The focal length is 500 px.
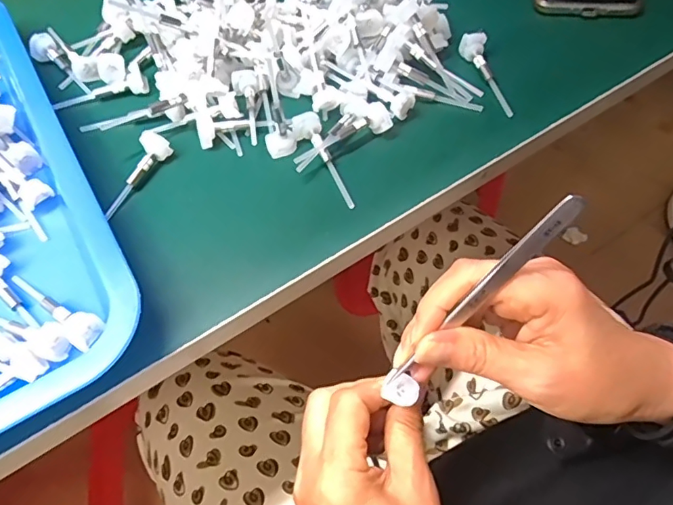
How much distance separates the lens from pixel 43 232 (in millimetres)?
288

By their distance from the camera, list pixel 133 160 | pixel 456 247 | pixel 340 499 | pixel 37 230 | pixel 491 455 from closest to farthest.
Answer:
pixel 340 499 < pixel 37 230 < pixel 133 160 < pixel 491 455 < pixel 456 247

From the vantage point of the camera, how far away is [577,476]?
0.32m

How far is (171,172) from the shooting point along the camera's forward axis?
0.32 metres

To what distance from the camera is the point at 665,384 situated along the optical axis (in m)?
0.24

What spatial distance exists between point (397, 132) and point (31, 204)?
0.742ft

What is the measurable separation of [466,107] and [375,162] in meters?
0.08

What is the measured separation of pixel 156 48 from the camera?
33.4cm

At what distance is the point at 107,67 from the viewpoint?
338 millimetres

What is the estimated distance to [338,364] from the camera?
1.04 m

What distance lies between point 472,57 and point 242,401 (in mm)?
364

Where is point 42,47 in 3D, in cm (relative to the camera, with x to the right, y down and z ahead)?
(-21.0, -14.7, 36.0)

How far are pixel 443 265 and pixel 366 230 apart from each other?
0.29 meters

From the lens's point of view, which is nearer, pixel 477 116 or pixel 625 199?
pixel 477 116

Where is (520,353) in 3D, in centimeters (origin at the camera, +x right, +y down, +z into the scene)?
(8.7, 4.7, 23.8)

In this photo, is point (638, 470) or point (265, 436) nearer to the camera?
point (638, 470)

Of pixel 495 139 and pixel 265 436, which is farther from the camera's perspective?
pixel 265 436

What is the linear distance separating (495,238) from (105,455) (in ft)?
2.16

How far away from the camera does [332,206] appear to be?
29.8cm

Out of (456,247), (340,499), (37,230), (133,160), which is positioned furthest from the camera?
(456,247)

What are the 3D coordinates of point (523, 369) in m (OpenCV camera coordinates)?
(0.087, 0.054, 0.234)

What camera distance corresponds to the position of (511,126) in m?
0.33

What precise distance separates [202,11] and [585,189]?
3.332 feet
